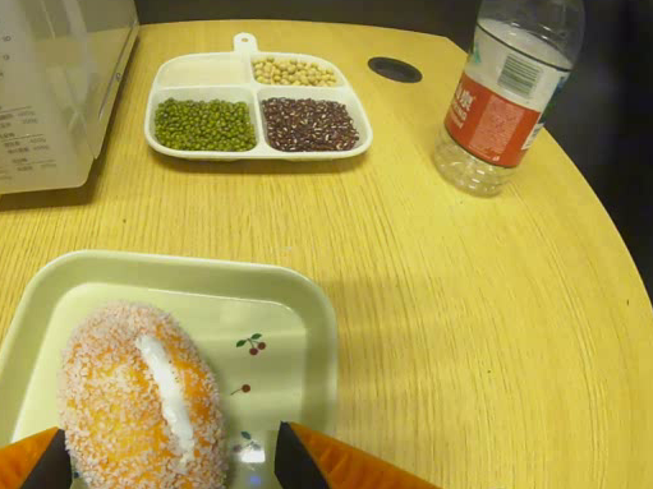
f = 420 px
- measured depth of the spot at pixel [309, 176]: 27 cm
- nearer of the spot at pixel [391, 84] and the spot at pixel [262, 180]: the spot at pixel [262, 180]
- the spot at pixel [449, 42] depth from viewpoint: 49 cm
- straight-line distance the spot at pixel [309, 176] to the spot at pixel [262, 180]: 3 cm
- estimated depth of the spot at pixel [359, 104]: 31 cm
